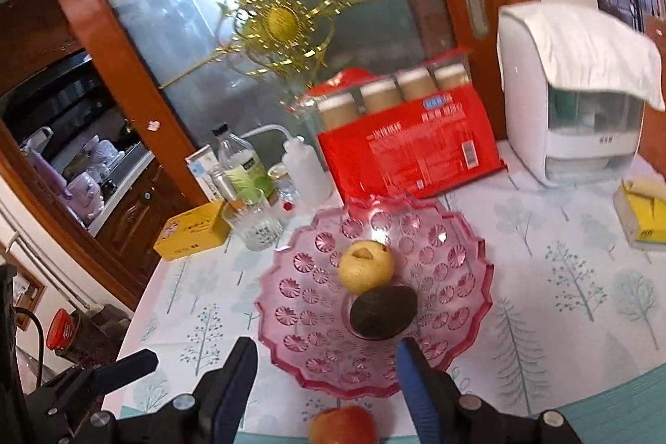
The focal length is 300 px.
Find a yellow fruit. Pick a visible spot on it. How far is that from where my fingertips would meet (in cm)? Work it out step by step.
Where the fingertips would meet: at (328, 347), depth ≈ 12.9 cm
Yellow fruit: at (367, 264), depth ≈ 35.5 cm
Ahead = object depth - fingertip depth = 35.5 - 12.9 = 22.6 cm
Right of the fingertips ≈ 4.8 cm
Down from the fingertips ≈ -3.6 cm
Straight-line distance = √(ahead² + right² + down²) = √(22.6² + 4.8² + (-3.6)²) = 23.4 cm
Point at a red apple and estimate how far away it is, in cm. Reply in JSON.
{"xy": [339, 433], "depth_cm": 24.1}
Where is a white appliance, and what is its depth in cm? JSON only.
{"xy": [569, 135], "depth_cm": 29.9}
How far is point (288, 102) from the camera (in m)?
0.570
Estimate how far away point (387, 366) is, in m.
0.293
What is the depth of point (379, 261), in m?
0.357
